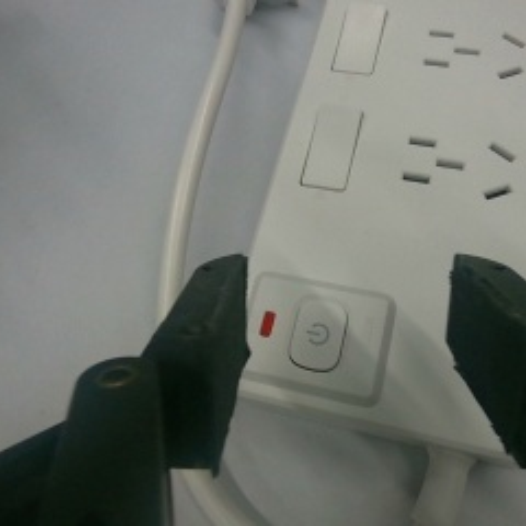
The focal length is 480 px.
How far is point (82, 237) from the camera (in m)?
0.172
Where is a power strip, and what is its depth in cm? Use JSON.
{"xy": [421, 174], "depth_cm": 13.9}
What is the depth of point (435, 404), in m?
0.115
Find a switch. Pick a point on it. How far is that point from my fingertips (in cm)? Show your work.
Where the fingertips would meet: at (343, 290), depth ≈ 11.2 cm
Switch: at (321, 323), depth ≈ 12.3 cm
Forward = object depth - fingertip depth = 12.3 - 11.2 = 1.1 cm
Right of the fingertips ≈ -0.5 cm
Down from the fingertips ≈ 0.9 cm
Straight-line distance = sqrt(forward^2 + right^2 + down^2) = sqrt(1.1^2 + (-0.5)^2 + 0.9^2) = 1.5 cm
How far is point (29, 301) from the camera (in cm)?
16.4
